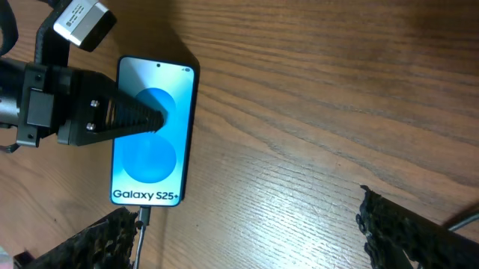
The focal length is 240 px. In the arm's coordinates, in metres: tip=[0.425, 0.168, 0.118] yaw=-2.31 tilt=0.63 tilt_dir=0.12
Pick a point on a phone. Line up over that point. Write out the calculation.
Phone: pixel (150, 153)
Spot straight below the gripper: (309, 170)
Error right in the picture ≈ -0.155 m
Error up in the picture ≈ 0.007 m
Picture right, in the arm's axes = (cos(yaw), sin(yaw)) = (cos(-2.31), sin(-2.31)) = (-0.674, -0.739)
Picture up, in the arm's axes = (-sin(yaw), cos(yaw)) = (0.739, -0.674)
Move = error right × picture right + error up × picture up = -0.155 × (-0.674, -0.739) + 0.007 × (0.739, -0.674) = (0.110, 0.110) m
New position = tip + move = (0.425, 0.168) + (0.110, 0.110) = (0.535, 0.278) m
Distance to move = √(0.110² + 0.110²) = 0.156 m
Already lined up (within 0.02 m)? 0.156 ≥ 0.02, so no
